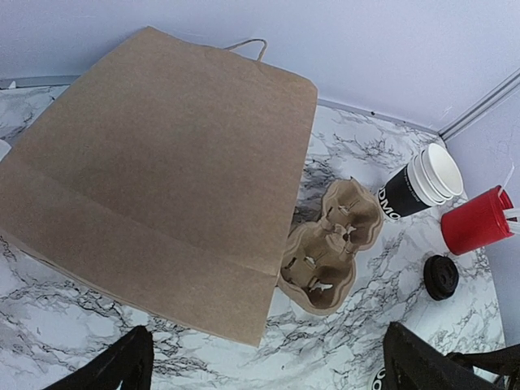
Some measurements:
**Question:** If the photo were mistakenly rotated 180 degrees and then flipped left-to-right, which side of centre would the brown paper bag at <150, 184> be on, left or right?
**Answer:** Left.

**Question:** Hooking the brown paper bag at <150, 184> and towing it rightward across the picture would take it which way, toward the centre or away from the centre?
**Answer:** Toward the centre.

